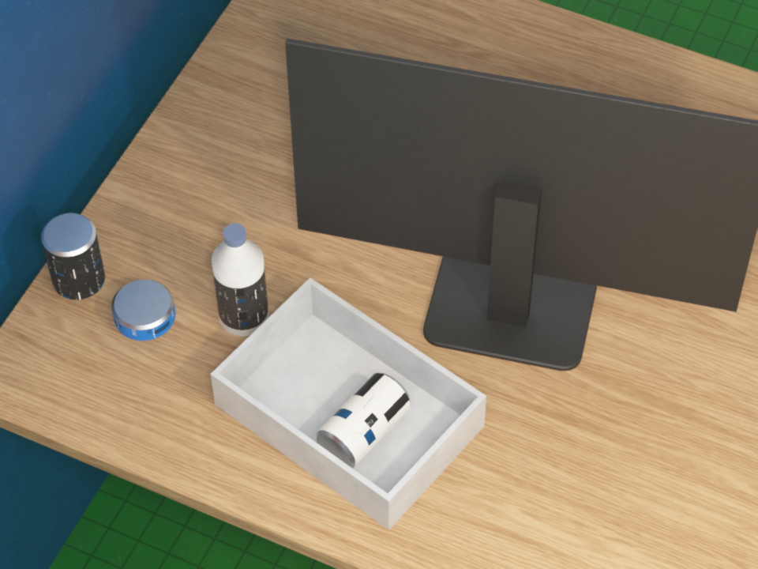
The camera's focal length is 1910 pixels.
From the lens, the can near (143, 310) is about 2.60 m away.
The distance between the lens and pixel (418, 498) is 2.47 m.
For pixel (737, 62) versus pixel (312, 336), the deeper object is pixel (737, 62).
